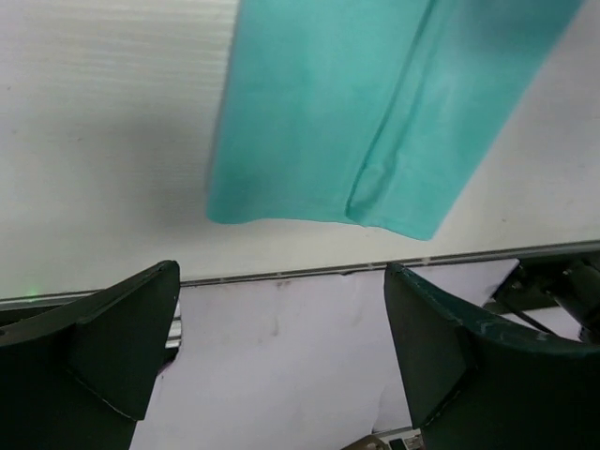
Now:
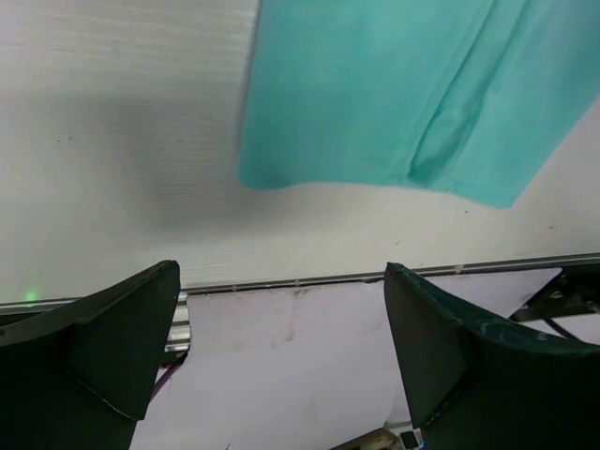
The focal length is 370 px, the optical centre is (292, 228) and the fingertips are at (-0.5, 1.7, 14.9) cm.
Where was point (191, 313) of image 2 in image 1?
[182, 307]
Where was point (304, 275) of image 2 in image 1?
[285, 268]
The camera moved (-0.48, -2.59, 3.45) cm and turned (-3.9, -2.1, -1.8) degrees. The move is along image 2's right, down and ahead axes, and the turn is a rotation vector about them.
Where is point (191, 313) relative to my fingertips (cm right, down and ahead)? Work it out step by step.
In image 1: (182, 307)
Lens distortion: small
With the camera's turn undone = (182, 307) rotated by (3.9, 2.1, 1.8) degrees = (196, 277)
Shift in y = 277 − 313 = -36 px
Pixels from centre = 277 − 228 = 49 px
Depth = (focal length × move down − pixels from centre × move ahead) / shift = (370 × (-2.59) − 49 × 3.45) / (-36) = (-958.3 − 169.05) / (-36) = -1127.35 / (-36) = 31.3 cm
Right of the camera = (x − centre x) × depth / focal length = (191 − 292) × 31.3 / 370 = -8.5 cm
Down from the camera = (y − centre y) × depth / focal length = (313 − 228) × 31.3 / 370 = 7.2 cm
Offset = (right, down, depth) − fingertips = (-8.5, 7.2, 31.3) − (-0.5, 1.7, 14.9) = (-8.0, 5.5, 16.4) cm
Between the fingers? no
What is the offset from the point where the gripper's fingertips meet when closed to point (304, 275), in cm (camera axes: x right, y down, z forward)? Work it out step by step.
In image 1: (285, 268)
Lens distortion: small
With the camera's turn undone = (285, 268) rotated by (3.9, 2.1, 1.8) degrees = (298, 243)
Shift in y = 243 − 275 = -32 px
Pixels from centre = 243 − 228 = 15 px
Depth = (focal length × move down − pixels from centre × move ahead) / shift = (370 × (-2.59) − 15 × 3.45) / (-32) = (-958.3 − 51.75) / (-32) = -1010.05 / (-32) = 31.6 cm
Right of the camera = (x − centre x) × depth / focal length = (304 − 292) × 31.6 / 370 = 1.0 cm
Down from the camera = (y − centre y) × depth / focal length = (275 − 228) × 31.6 / 370 = 4.0 cm
Offset = (right, down, depth) − fingertips = (1.0, 4.0, 31.6) − (-0.5, 1.7, 14.9) = (1.5, 2.3, 16.7) cm
Between the fingers? no
